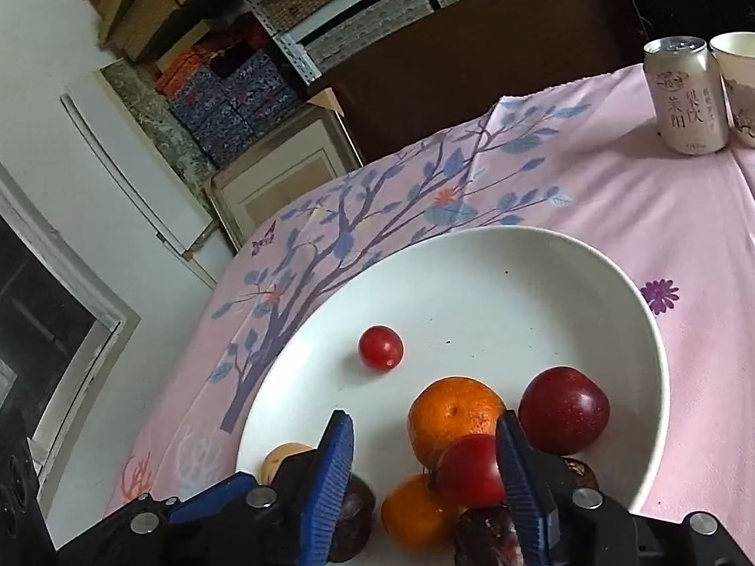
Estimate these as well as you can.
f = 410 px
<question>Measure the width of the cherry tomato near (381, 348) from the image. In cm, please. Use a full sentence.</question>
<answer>The real width of the cherry tomato near (381, 348) is roughly 2.9 centimetres.</answer>
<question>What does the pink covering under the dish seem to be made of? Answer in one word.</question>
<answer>Fabric</answer>
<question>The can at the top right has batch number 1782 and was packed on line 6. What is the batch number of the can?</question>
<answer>Batch number 1782</answer>
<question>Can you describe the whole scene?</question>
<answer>A gripper reaches over a round white dish holding orange, red and dark fruit-like items. The dish sits on a pink cloth printed with a tree, with a can and a cup near the far edge. Boxes and pale walls can be seen in the background.</answer>
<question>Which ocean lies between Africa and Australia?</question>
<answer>The Indian Ocean lies between Africa and Australia.</answer>
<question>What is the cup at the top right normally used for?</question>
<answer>Holding a drink</answer>
